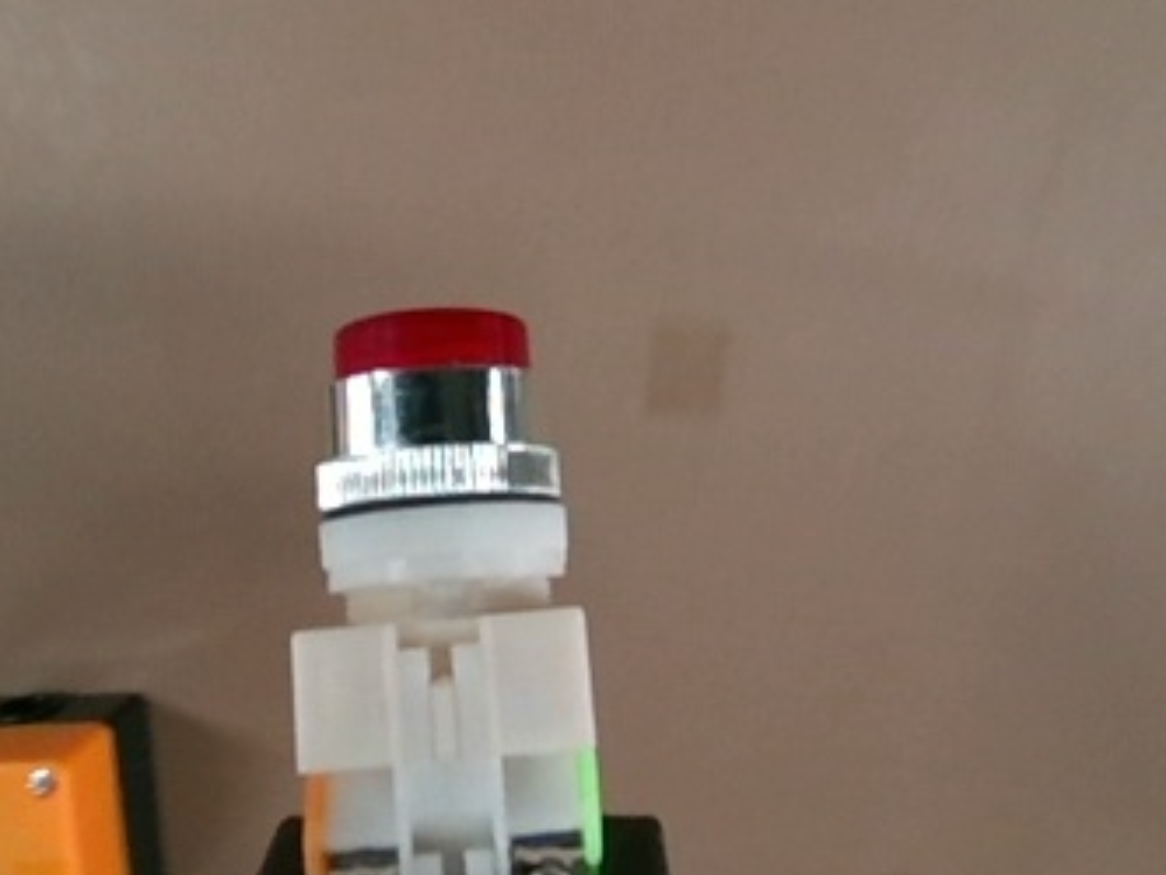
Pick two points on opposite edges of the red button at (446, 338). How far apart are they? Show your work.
Physical span ≈ 2.2 cm
Endpoints: (333, 345), (526, 334)
Apparent span = √((526 − 333)² + (345 − 334)²) = 193 px
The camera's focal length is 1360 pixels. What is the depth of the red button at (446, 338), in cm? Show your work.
Depth = focal length × physical span / apparent span = 1360 × 2.2 / 193 = 15.5 cm
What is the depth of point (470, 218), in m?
0.42
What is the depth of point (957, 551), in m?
0.42
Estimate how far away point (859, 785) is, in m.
0.43
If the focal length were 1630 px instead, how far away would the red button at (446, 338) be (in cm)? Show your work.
Depth = focal length × physical span / apparent span = 1630 × 2.2 / 193 = 18.6 cm
